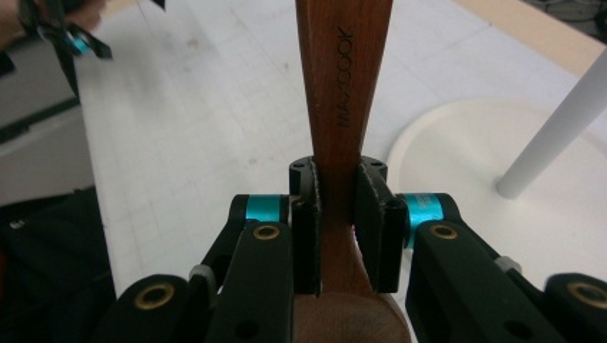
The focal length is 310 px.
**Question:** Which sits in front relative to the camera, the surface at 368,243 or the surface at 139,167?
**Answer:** surface at 368,243

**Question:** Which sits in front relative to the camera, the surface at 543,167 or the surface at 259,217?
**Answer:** surface at 259,217

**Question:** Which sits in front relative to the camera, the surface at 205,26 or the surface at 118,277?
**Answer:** surface at 118,277

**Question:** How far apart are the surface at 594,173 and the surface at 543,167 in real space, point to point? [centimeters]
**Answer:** 7.6

